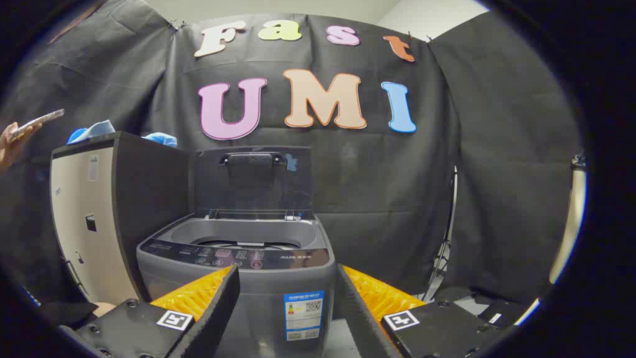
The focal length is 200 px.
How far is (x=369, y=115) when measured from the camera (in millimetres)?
787

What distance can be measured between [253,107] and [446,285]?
4.596 feet

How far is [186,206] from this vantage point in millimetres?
509

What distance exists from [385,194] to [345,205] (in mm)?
173

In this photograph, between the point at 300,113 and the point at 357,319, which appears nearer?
the point at 357,319

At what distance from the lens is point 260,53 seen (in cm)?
72.0

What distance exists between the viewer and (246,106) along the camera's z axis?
709 mm

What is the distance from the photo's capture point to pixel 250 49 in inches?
28.23

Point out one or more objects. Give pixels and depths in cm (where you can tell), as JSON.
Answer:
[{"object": "grey top-loading washing machine", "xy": [264, 293], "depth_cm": 25.9}, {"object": "stand", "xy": [450, 230], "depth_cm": 88.7}, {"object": "tall cabinet", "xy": [97, 224]}]

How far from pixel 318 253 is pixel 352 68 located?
85.6 cm

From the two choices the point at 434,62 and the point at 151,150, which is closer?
the point at 151,150

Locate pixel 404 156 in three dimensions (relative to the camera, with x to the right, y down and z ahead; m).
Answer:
(0.370, -0.115, 0.813)

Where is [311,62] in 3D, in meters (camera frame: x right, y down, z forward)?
(-0.011, -0.575, 0.745)

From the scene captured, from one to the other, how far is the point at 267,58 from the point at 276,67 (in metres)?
0.085

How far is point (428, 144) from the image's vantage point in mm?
831

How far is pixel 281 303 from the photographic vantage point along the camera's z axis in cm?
26.6

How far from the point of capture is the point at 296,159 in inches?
21.72
